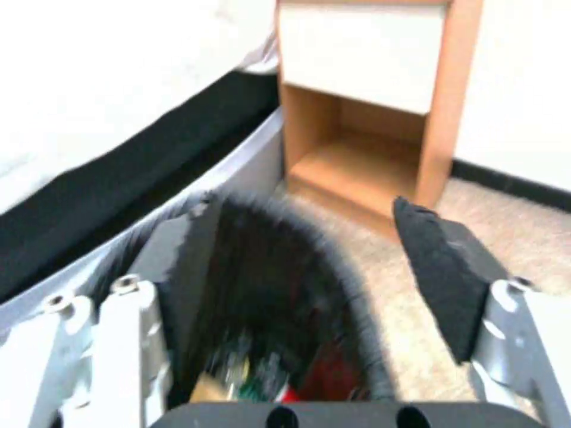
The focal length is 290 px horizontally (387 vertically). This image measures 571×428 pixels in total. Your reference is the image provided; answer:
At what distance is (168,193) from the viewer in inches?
24.03

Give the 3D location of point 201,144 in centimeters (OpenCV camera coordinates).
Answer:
(-19.1, -12.2, 65.5)

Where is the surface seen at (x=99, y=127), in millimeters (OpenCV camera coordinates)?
(-308, -110, 475)

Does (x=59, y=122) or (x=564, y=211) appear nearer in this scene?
(x=59, y=122)

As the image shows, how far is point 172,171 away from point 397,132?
27.39 inches

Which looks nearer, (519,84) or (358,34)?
(358,34)

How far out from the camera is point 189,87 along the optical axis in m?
0.581

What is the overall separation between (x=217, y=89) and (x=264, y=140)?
176 mm

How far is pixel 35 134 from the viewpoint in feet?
1.344

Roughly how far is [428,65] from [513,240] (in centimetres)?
43.9

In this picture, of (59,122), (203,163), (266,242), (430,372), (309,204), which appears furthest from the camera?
(309,204)

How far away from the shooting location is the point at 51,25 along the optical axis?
407 millimetres

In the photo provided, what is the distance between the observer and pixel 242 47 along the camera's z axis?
61.9 cm

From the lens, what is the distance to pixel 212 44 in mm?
567

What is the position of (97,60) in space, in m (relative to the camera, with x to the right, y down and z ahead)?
(-0.297, -0.184, 0.450)

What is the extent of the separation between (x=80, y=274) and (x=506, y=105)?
100.9 cm

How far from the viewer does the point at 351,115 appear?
3.321ft

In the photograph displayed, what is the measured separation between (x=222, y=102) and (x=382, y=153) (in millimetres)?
502

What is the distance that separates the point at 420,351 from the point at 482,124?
1.756ft

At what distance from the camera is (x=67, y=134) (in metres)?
0.441

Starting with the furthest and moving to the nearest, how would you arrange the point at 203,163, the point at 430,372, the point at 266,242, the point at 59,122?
the point at 203,163 → the point at 430,372 → the point at 59,122 → the point at 266,242

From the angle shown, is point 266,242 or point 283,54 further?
point 283,54

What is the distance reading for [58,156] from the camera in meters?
0.443
